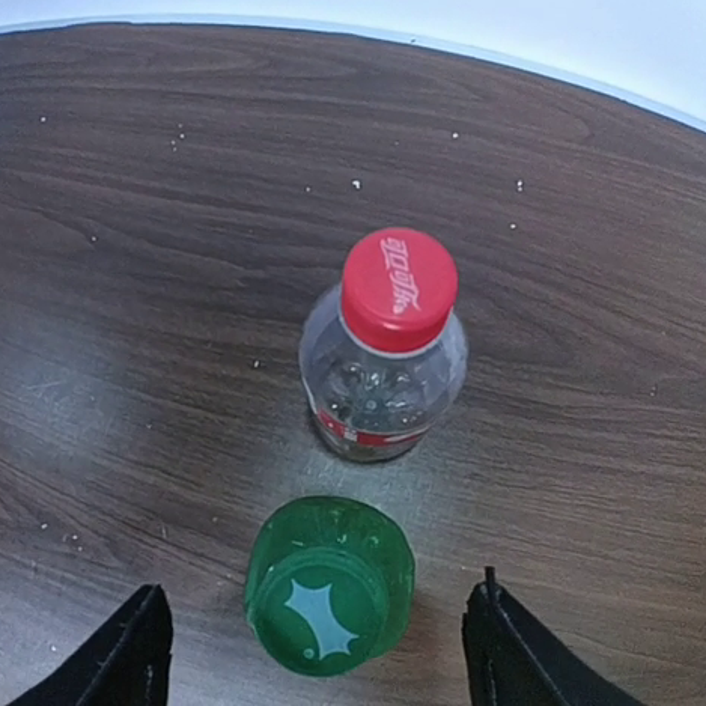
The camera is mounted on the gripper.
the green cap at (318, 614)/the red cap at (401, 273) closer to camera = green cap
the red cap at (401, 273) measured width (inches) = 1.1
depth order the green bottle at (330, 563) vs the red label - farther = red label
